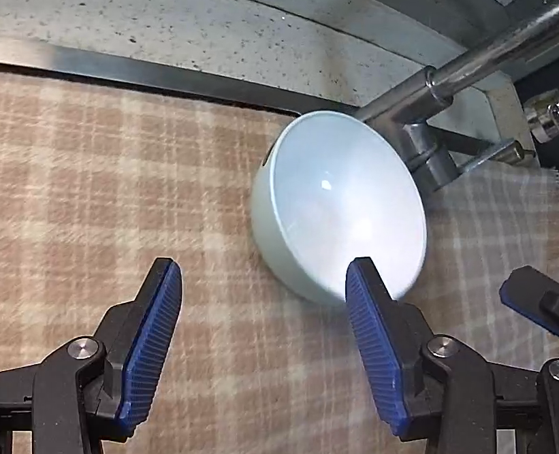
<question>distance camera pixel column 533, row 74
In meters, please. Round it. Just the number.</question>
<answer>0.54</answer>
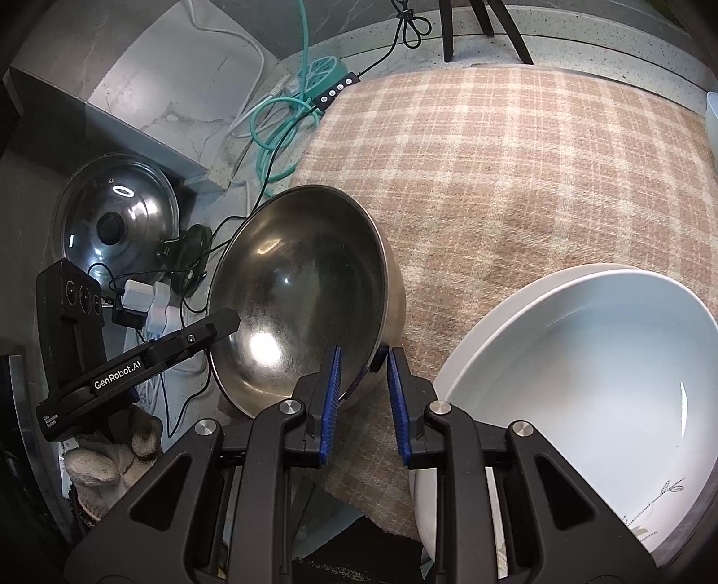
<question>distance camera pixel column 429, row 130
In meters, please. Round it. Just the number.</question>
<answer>0.21</answer>
